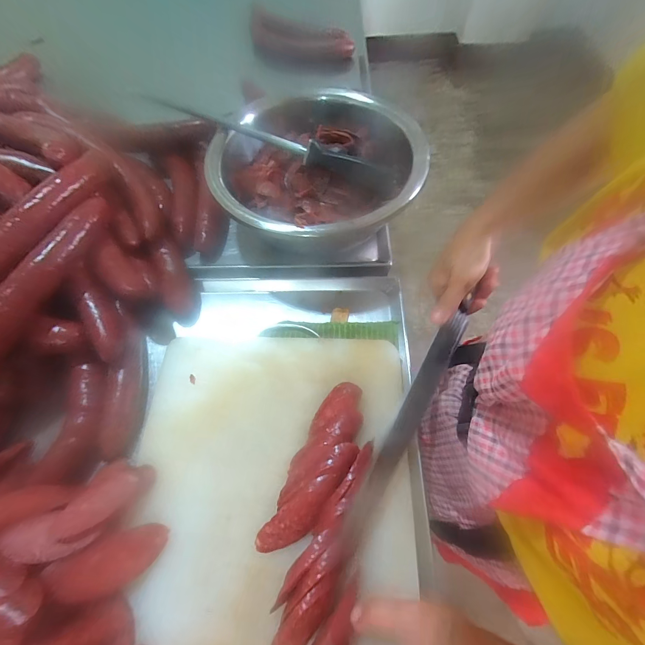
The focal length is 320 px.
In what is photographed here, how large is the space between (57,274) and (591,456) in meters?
0.489

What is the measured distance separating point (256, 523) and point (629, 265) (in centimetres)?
35.6

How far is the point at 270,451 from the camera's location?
0.347 meters

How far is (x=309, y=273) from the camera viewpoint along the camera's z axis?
455 millimetres

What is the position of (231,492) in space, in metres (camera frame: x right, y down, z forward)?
(-0.096, 0.177, 0.330)

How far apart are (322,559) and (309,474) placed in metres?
0.068

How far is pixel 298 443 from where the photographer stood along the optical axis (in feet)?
1.146

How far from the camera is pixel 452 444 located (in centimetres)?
34.6

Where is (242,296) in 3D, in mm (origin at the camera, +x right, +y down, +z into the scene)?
(-117, -38, 466)

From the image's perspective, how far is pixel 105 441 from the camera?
1.158 ft

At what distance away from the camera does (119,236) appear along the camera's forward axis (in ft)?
1.332

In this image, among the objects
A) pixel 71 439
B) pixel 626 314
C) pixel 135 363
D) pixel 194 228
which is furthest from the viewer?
pixel 194 228

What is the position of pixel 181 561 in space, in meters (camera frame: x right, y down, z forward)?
(-0.135, 0.229, 0.303)

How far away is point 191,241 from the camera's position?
457 mm

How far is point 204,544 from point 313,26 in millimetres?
858

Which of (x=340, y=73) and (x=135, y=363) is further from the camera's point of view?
(x=340, y=73)

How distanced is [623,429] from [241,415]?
0.324m

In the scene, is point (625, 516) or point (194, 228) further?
point (194, 228)

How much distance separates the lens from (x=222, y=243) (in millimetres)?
463

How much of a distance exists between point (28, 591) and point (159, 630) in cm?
11.2

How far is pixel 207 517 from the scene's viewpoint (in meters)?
0.320

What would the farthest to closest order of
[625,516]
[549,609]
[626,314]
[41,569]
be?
[41,569], [549,609], [626,314], [625,516]

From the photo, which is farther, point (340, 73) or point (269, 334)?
point (340, 73)
